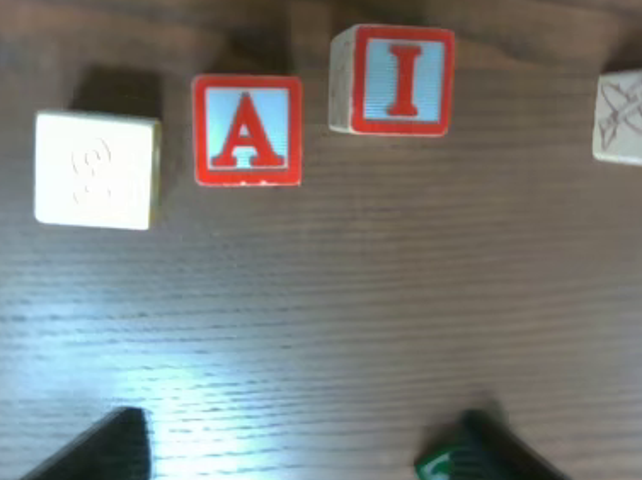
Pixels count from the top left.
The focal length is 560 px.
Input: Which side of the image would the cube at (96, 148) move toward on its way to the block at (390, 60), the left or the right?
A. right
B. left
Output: A
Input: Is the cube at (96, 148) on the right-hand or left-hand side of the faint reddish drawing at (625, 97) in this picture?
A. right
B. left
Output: B
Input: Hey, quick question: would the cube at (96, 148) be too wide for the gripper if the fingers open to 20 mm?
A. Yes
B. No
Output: A
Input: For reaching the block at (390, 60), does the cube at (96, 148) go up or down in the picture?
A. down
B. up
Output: B
